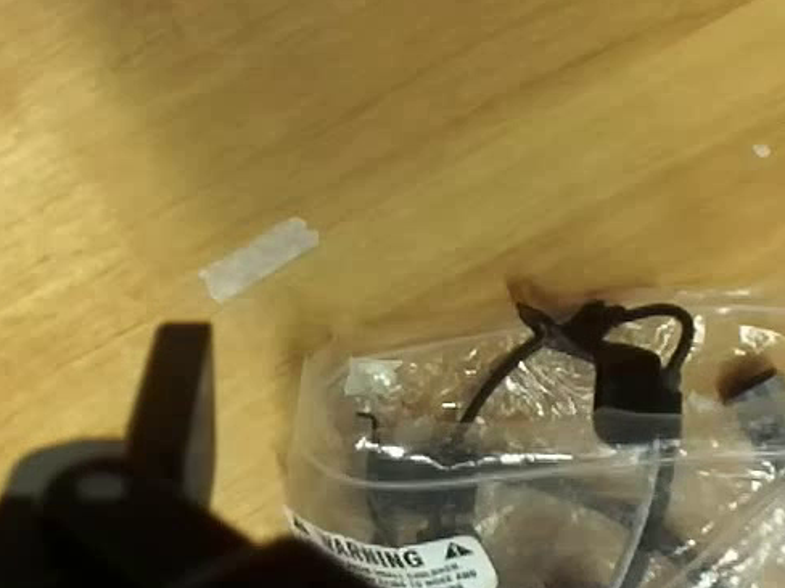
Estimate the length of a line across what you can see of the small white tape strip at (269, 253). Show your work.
Real size: about 4.1 cm
Opposite edges: (204, 293), (311, 228)
Apparent size = sqrt((311 - 204)^2 + (293 - 228)^2) = 125 px
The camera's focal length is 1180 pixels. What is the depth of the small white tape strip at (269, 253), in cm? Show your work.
Depth = focal length * real size / apparent size = 1180 * 4.1 / 125 = 38.7 cm
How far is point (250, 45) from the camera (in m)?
0.37
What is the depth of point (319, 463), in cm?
40.5
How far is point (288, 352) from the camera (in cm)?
39.7
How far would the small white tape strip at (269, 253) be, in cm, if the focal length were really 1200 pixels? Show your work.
Depth = focal length * real size / apparent size = 1200 * 4.1 / 125 = 39.4 cm
